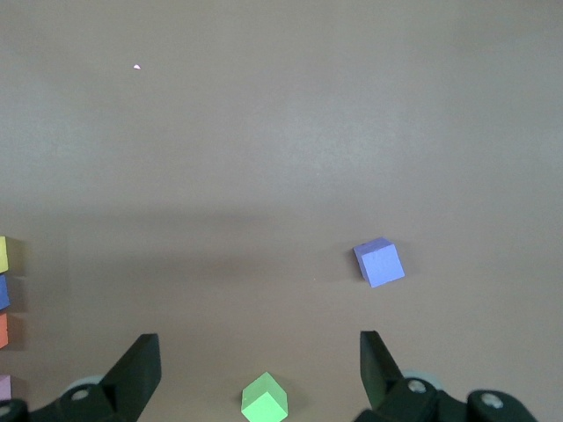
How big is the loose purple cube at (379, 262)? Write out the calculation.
Physical span ≈ 7.5 cm
Edges: (372, 241), (386, 282)
Span in pixels = √((386 - 372)² + (282 - 241)²) = 43 px
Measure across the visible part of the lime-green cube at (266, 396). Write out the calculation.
Physical span ≈ 8.5 cm
Edges: (241, 396), (287, 396)
Span in pixels = 287 - 241 = 46 px
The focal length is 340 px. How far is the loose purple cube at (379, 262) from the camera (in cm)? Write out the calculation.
Distance = focal length × physical span / span in pixels = 340 × 7.5 / 43 = 59.3 cm
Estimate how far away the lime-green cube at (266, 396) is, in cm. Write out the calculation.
Distance = focal length × physical span / span in pixels = 340 × 8.5 / 46 = 62.8 cm
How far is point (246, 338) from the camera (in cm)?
63.5
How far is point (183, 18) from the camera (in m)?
0.564
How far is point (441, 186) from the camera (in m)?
0.606
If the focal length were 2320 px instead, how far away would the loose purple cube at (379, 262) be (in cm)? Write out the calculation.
Distance = focal length × physical span / span in pixels = 2320 × 7.5 / 43 = 404.7 cm
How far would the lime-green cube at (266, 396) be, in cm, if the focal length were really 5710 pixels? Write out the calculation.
Distance = focal length × physical span / span in pixels = 5710 × 8.5 / 46 = 1055.1 cm
